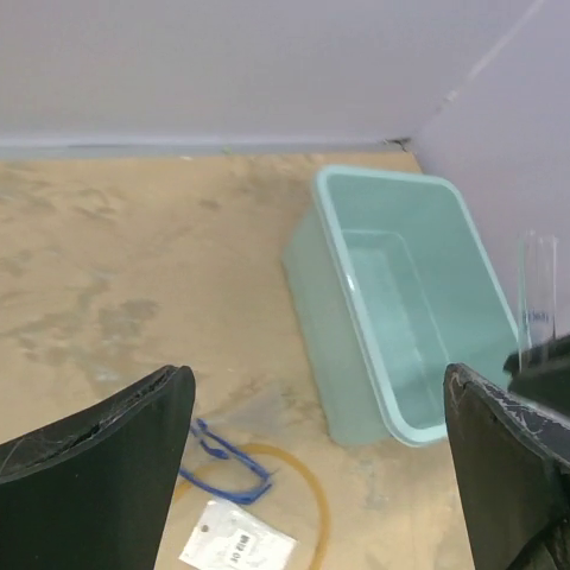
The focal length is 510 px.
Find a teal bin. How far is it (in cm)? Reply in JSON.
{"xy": [400, 305], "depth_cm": 68.9}
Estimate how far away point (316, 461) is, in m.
0.536
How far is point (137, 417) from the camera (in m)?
0.105
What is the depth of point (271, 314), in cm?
58.6
